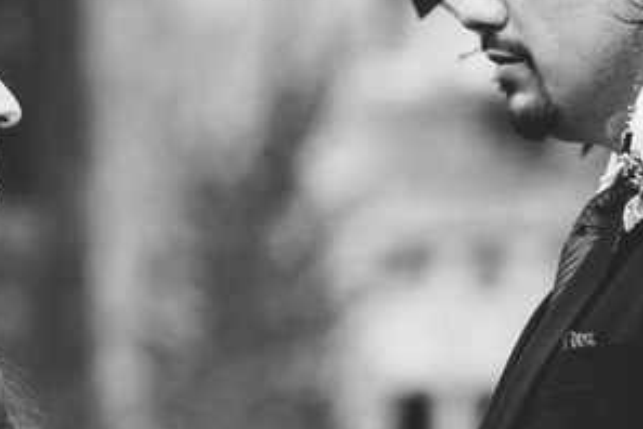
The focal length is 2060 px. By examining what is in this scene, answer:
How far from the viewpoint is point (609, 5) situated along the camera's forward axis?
11.1 feet

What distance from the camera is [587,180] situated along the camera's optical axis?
1942 cm

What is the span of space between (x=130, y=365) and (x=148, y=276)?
84cm

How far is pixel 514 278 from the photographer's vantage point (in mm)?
19974

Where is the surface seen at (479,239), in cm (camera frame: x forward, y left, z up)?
(1998, -153, -24)

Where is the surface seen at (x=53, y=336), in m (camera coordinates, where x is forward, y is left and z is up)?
(18.42, 2.41, -1.10)

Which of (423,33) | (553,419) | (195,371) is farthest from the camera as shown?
(423,33)

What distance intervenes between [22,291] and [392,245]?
371 cm

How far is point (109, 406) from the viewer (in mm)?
17989

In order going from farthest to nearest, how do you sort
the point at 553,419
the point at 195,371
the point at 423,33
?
the point at 423,33, the point at 195,371, the point at 553,419

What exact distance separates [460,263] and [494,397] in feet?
55.1

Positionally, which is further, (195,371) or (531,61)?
(195,371)

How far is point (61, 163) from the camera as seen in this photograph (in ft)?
63.1

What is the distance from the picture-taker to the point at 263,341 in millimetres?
17246

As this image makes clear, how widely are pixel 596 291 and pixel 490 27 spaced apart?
530 mm

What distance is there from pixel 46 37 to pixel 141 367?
346 cm

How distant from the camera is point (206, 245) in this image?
1756cm

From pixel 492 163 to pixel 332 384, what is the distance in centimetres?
370

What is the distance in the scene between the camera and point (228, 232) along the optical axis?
17.5 meters

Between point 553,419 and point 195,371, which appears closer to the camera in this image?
point 553,419

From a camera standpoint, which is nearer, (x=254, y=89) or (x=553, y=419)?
(x=553, y=419)

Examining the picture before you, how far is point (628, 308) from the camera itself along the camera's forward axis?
3.09m

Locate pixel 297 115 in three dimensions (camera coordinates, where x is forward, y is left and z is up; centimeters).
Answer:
(1792, 21, 86)
